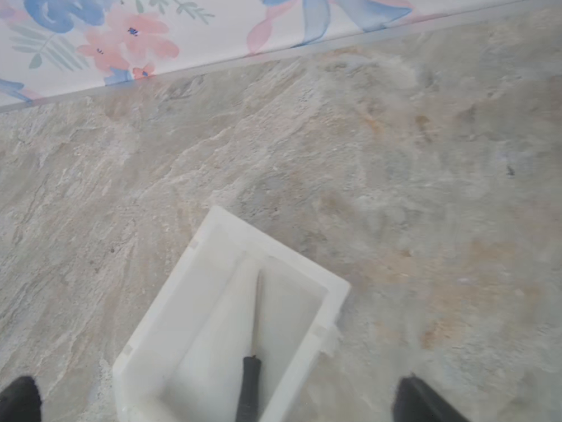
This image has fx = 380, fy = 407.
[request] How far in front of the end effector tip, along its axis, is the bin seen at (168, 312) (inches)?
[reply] Approximately 6.4 inches.
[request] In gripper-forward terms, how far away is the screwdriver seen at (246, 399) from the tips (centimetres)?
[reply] About 13.6 centimetres, forward only.
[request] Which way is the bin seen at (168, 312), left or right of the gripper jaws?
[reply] The bin seen at (168, 312)? left.
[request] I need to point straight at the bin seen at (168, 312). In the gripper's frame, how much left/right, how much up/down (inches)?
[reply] Move 2.1 inches to the left and 5.1 inches down.
